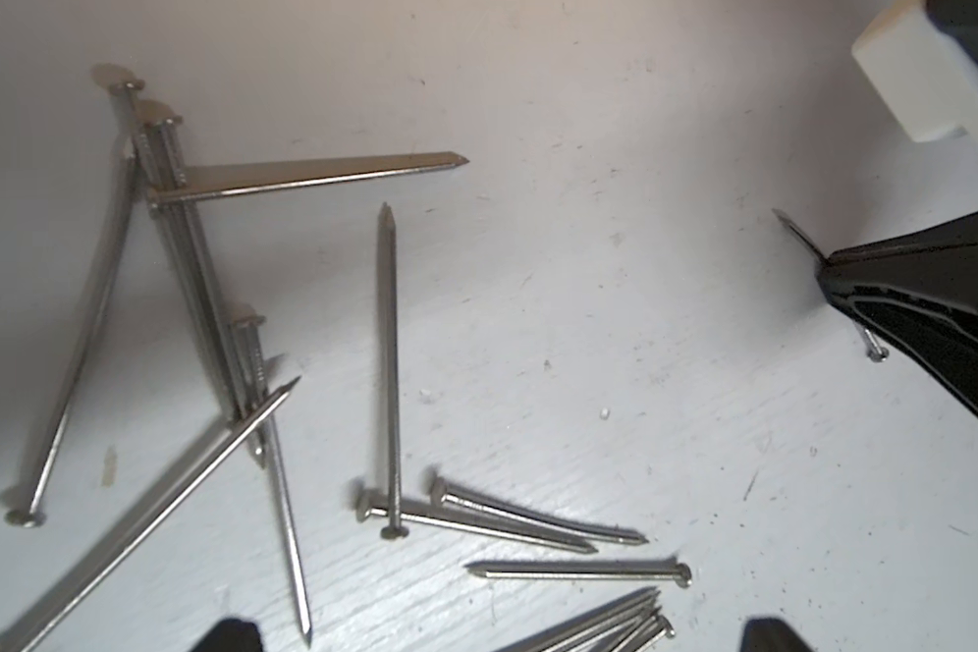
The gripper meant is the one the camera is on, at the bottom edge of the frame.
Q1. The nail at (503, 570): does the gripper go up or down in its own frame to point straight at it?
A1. Down

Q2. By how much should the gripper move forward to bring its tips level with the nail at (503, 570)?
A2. 6.3 centimeters

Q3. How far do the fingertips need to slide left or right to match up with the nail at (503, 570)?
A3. Left 0.2 centimeters

